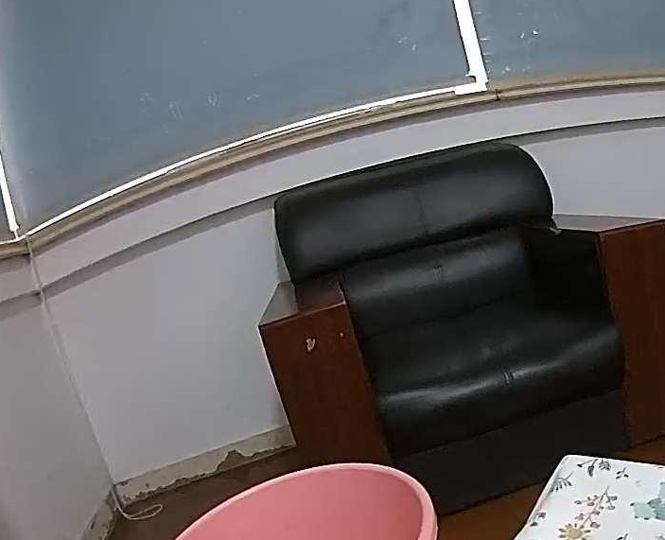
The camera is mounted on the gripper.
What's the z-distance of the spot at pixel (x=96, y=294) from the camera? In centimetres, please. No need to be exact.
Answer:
182 centimetres.
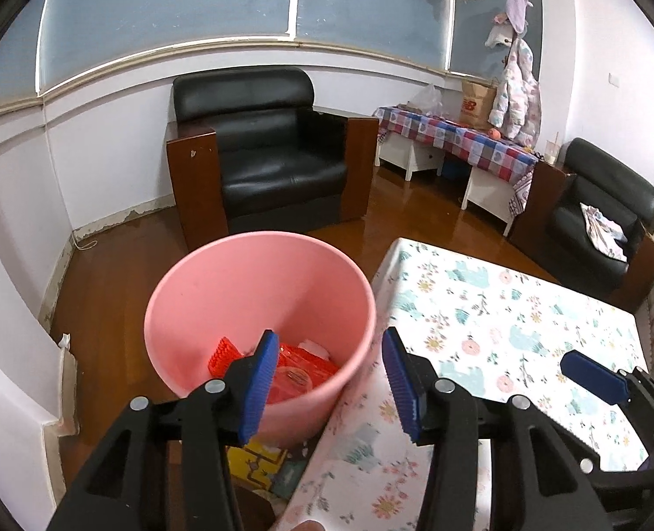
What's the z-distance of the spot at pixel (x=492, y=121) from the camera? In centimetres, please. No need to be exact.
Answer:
133 centimetres.
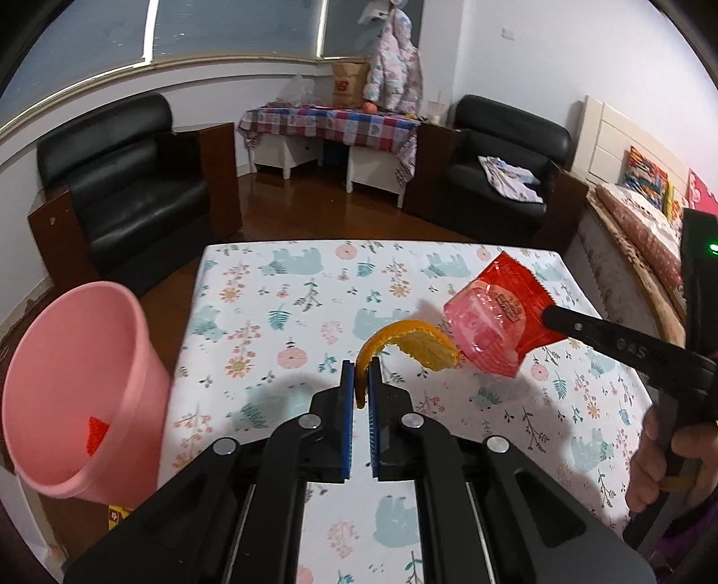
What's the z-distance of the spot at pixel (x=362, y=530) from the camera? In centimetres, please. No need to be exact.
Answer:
12 centimetres.
